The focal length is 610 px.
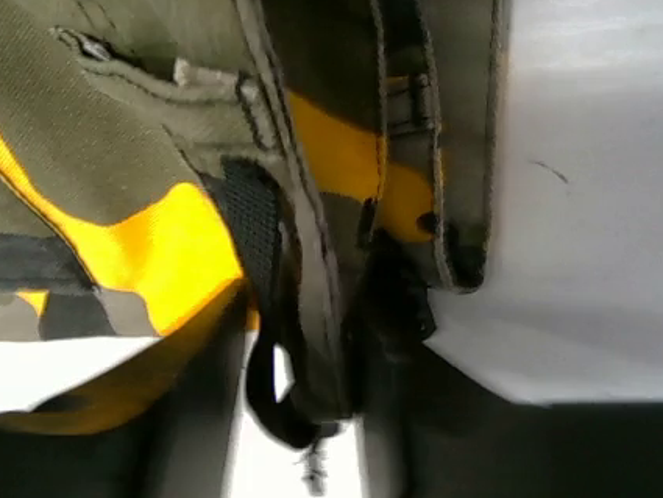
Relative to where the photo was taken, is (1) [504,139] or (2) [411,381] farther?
(1) [504,139]

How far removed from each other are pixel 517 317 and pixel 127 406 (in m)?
0.093

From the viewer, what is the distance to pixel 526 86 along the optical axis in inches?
4.48

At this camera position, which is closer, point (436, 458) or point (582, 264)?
point (436, 458)

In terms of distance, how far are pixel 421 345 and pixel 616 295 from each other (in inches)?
1.99

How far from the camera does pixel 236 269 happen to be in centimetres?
14.1

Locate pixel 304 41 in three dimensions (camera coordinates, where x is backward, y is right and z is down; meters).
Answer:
(-0.095, -0.004, -0.033)

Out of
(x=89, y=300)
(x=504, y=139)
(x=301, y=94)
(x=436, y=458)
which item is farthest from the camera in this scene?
(x=89, y=300)

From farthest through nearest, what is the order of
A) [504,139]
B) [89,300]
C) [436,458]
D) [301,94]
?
[89,300] → [504,139] → [301,94] → [436,458]

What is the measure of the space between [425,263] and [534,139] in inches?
1.30

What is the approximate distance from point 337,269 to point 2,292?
12.8 cm

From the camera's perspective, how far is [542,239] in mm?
128

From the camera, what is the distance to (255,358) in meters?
0.130

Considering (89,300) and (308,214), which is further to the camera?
(89,300)

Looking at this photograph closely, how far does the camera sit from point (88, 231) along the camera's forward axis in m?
0.146

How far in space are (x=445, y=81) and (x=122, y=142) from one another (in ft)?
0.226

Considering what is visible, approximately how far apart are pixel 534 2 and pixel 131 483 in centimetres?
9.8

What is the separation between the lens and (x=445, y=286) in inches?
5.27

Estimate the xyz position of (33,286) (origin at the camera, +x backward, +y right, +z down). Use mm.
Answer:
(-176, -86, 11)

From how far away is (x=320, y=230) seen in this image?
0.102m

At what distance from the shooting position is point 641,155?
0.363ft

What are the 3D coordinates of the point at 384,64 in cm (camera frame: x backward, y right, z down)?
(-10.0, 0.9, -3.1)

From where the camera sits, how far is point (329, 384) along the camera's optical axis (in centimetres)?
12.1
